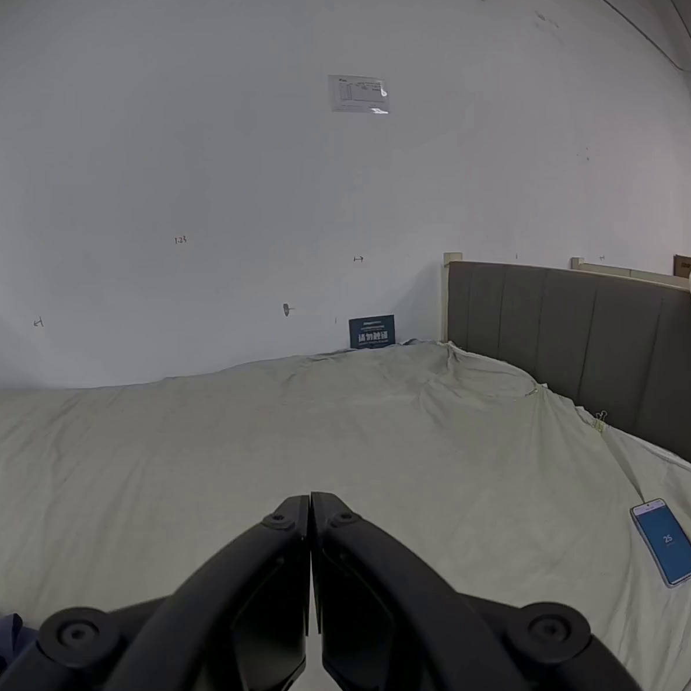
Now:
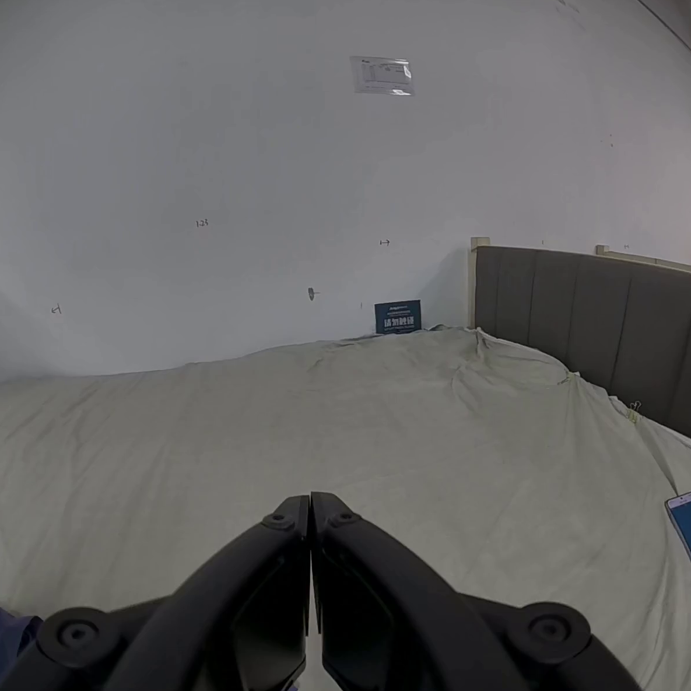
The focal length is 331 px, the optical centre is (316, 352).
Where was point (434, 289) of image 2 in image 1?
[408, 304]
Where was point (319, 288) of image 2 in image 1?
[294, 304]
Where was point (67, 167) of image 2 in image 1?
[51, 181]
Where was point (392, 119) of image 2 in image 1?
[367, 137]
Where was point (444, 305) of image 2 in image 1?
[417, 319]
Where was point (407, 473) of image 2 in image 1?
[371, 483]
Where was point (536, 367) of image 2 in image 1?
[504, 379]
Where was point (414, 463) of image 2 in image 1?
[378, 474]
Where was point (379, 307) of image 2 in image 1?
[353, 322]
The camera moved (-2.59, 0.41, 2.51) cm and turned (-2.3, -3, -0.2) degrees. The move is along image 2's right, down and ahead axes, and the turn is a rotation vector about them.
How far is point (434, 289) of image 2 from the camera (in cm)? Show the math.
In image 1: (408, 304)
Lens distortion: small
With the camera's turn undone = (408, 304) rotated by (2.3, 3, 0.2) degrees = (428, 290)
Shift in x = 428 - 434 = -6 px, too small to triangulate
Depth by eye ≈ 116.1 cm
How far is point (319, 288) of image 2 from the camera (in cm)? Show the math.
In image 1: (294, 304)
Lens distortion: small
With the camera's turn undone = (294, 304) rotated by (2.3, 3, 0.2) degrees = (311, 290)
Shift in x = 311 - 319 = -8 px, too small to triangulate
Depth by eye ≈ 111.2 cm
